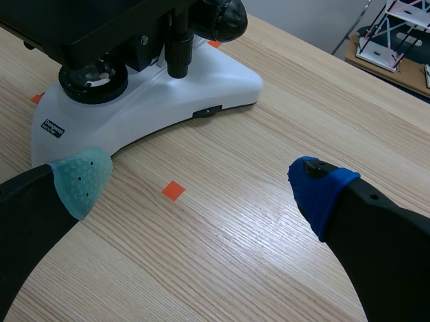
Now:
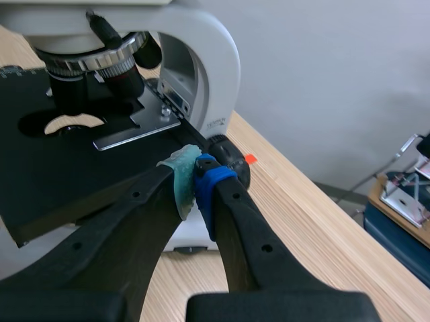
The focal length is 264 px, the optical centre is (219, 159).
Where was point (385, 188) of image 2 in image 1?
[359, 44]
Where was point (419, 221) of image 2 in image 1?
[393, 65]
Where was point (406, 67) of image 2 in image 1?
out of view
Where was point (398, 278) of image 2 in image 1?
[387, 95]
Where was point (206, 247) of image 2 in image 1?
[220, 107]
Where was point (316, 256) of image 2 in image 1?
[316, 95]
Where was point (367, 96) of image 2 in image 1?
out of view
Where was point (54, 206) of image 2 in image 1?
[93, 25]
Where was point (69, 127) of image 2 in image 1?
out of view
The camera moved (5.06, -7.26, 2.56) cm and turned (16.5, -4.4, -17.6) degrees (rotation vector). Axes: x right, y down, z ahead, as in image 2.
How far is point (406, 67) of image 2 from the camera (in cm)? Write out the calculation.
Match in image 1: out of view, so can't triangulate
Estimated depth ≈ 99.5 cm
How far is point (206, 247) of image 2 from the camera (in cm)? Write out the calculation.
Match in image 1: (220, 107)
Lens distortion: small
Corrected for the turn = (220, 107) rotated by (-16.5, 4.4, 17.6) degrees = (244, 188)
Shift in y = 188 - 247 = -59 px
Pixels from centre = 188 - 159 = 29 px
Depth = (focal length · move down - pixels from centre · move ahead) / shift = (264 · (-7.26) - 29 · 2.56) / (-59) = (-1916.64 - 74.24) / (-59) = -1990.88 / (-59) = 33.7 cm
